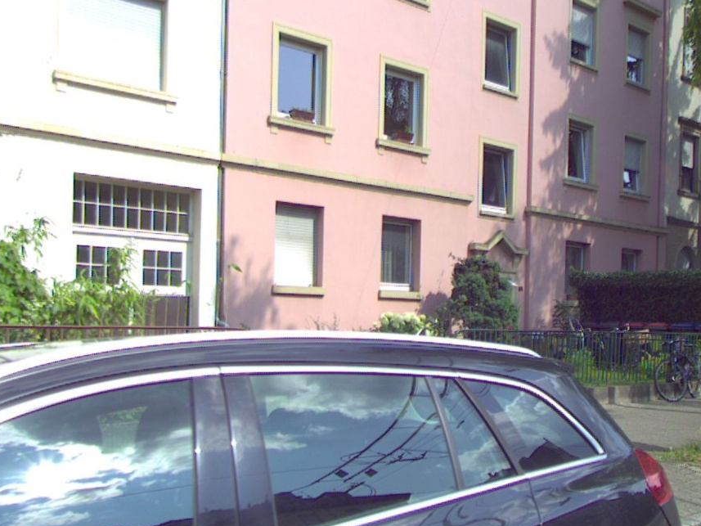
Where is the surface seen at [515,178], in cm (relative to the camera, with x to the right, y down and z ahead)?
(423, -205, 2109)

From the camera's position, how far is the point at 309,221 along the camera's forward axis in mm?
16813

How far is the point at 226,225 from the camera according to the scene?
1526 cm

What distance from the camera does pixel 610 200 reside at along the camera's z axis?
23.8m

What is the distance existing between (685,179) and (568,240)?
915cm

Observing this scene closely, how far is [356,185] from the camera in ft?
57.2

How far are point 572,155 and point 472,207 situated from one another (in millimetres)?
6256

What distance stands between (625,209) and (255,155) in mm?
13135

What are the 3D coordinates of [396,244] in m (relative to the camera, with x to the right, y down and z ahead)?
(1.06, -0.41, 19.00)

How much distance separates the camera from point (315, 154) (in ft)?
54.9

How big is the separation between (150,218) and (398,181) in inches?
214

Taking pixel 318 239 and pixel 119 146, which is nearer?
pixel 119 146

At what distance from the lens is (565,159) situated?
22321 millimetres

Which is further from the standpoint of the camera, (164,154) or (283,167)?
(283,167)

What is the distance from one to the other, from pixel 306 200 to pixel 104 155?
429cm

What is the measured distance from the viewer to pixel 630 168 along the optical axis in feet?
87.9

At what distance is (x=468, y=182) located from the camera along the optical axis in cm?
1969

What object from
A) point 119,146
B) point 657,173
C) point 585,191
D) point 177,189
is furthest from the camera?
point 657,173

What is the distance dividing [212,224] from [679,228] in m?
17.3

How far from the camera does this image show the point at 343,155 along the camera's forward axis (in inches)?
678

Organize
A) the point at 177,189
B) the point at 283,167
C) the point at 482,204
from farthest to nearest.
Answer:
the point at 482,204 → the point at 283,167 → the point at 177,189

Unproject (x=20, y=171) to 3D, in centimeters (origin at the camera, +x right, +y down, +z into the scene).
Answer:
(-519, -137, 1278)
